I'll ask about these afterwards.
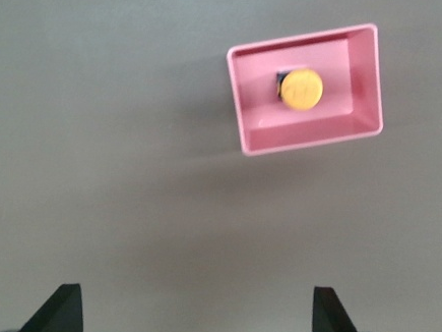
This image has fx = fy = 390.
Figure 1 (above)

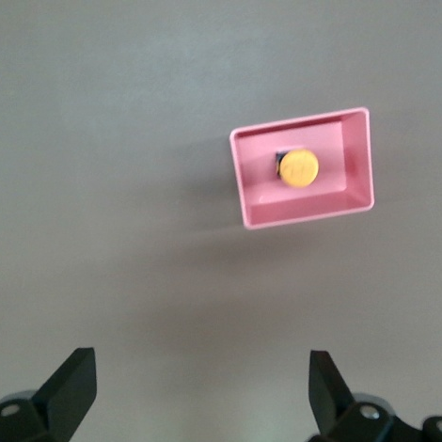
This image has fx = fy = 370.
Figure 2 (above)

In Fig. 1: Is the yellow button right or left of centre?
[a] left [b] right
[b]

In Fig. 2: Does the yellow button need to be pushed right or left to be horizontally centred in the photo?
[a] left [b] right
[a]

